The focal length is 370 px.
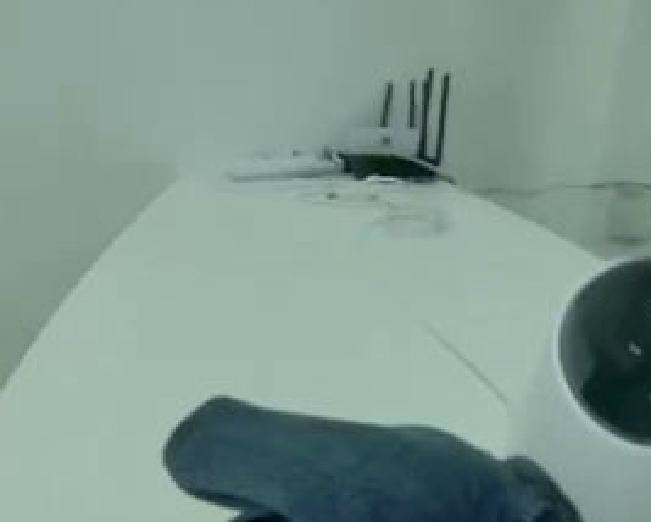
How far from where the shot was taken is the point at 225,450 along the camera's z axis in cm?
10.0

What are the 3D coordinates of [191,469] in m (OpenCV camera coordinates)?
(-0.045, 0.061, 0.103)

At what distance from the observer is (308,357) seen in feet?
0.76

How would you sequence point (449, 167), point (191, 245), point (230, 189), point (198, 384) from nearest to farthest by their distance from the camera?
point (198, 384), point (191, 245), point (230, 189), point (449, 167)

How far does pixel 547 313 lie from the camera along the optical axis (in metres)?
0.27

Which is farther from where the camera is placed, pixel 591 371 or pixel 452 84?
pixel 452 84

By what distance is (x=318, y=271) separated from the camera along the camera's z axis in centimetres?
35.3

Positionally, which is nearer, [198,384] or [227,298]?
[198,384]

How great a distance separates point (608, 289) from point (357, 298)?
21.9 cm

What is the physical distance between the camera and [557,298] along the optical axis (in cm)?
28.8

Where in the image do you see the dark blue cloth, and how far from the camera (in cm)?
(362, 501), 7.9 cm

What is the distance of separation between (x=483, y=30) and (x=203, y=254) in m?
0.95

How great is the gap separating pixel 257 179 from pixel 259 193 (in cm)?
13.5

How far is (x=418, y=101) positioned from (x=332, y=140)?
0.23 m

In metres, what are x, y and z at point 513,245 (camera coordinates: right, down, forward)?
(0.227, -0.028, 0.418)

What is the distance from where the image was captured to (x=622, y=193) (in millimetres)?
930

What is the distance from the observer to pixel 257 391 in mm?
205

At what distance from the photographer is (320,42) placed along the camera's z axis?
86.8 centimetres
